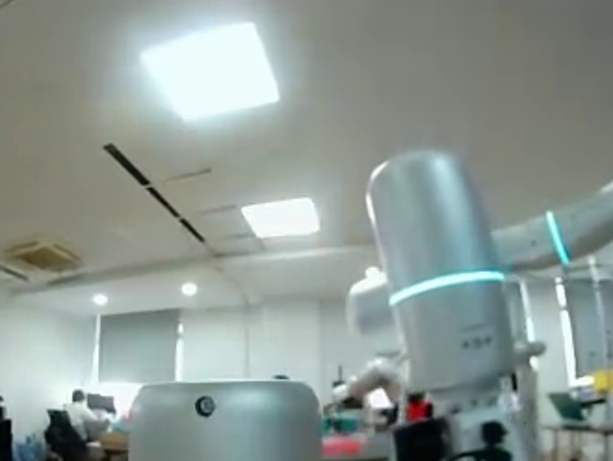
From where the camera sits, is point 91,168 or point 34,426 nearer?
point 91,168

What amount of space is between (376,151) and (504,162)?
3.621 ft

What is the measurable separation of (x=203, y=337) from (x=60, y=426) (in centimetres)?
236.6

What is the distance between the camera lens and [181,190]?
304.5 centimetres

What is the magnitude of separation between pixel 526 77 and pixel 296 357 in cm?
412.6

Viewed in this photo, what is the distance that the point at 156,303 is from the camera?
5.10m

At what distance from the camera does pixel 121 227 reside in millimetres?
3436

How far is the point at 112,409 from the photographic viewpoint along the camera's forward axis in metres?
4.55

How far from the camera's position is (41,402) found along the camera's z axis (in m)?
4.08

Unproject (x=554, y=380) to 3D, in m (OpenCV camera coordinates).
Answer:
(3.509, 1.752, 4.359)

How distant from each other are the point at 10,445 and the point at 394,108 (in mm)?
5444

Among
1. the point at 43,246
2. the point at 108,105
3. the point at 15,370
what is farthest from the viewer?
the point at 15,370

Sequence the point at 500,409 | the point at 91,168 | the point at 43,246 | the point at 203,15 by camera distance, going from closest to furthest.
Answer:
the point at 500,409 < the point at 203,15 < the point at 91,168 < the point at 43,246

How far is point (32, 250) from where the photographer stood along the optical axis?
3503mm

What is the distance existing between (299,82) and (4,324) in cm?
469.4

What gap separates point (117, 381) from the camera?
474.4cm

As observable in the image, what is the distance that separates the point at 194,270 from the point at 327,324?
188.3cm

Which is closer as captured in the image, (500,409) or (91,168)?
(500,409)

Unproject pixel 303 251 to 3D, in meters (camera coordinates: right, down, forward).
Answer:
(-0.029, 0.227, 4.209)

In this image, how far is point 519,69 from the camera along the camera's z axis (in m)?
2.03

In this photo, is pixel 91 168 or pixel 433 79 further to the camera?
pixel 91 168

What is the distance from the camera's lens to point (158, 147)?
2536mm

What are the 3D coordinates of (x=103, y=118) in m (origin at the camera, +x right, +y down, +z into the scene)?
(-1.214, -0.768, 2.174)
